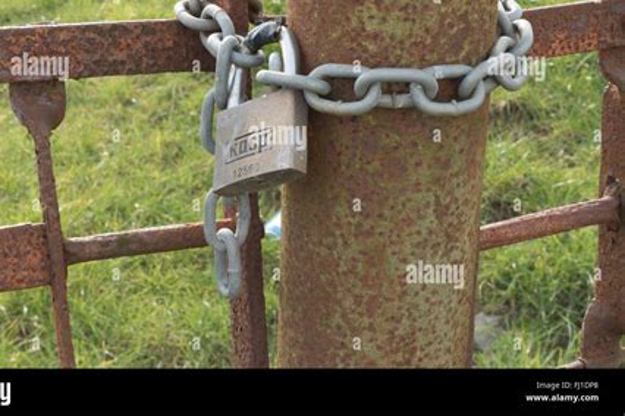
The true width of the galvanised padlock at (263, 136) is 2.4 in.
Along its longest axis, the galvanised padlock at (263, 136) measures 4.2 in.
